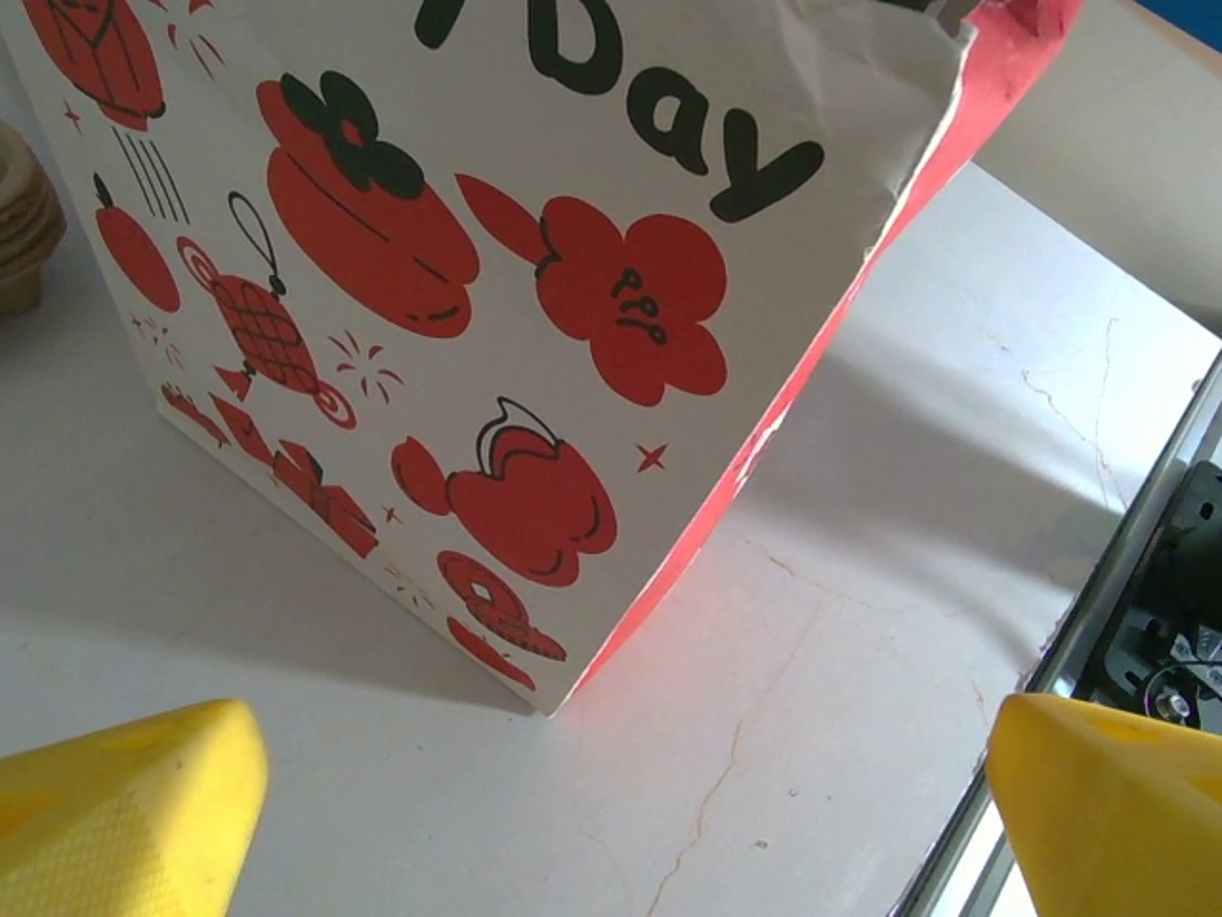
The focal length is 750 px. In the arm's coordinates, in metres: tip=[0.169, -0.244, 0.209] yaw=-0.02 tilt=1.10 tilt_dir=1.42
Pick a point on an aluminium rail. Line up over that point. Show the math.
Aluminium rail: pixel (1117, 575)
Going straight down, the gripper lands at: (474, 902)
Error right in the image ~ 0.326 m
Error up in the image ~ 0.158 m
Image right, in the arm's axes = (cos(yaw), sin(yaw)) = (cos(-0.02), sin(-0.02)) = (1.000, -0.020)
Image up, in the arm's axes = (-sin(yaw), cos(yaw)) = (0.020, 1.000)
Move = error right * image right + error up * image up = 0.326 * (1.000, -0.020) + 0.158 * (0.020, 1.000) = (0.329, 0.151) m
New position = tip + move = (0.169, -0.244) + (0.329, 0.151) = (0.498, -0.093) m
Length of the move = sqrt(0.329**2 + 0.151**2) = 0.362 m
Already lined up (within 0.02 m)? 0.362 >= 0.02, so no
